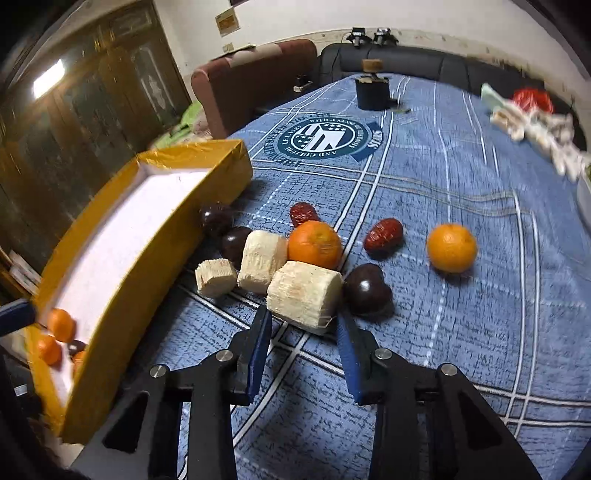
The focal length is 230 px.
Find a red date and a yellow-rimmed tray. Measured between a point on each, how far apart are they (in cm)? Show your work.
Red date: at (302, 212), depth ≈ 16.3 cm
Yellow-rimmed tray: at (120, 320), depth ≈ 10.9 cm
Gap in the image plane ≈ 14.0 cm
Depth gap = 16.3 - 10.9 = 5.4 cm
Distance = √(gap in the image plane² + depth gap²) = √(14.0² + 5.4²) = 15.0 cm
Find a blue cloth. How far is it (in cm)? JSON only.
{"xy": [444, 172], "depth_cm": 18.6}
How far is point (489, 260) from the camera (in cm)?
12.4
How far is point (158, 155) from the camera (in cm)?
25.8
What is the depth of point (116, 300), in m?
0.105
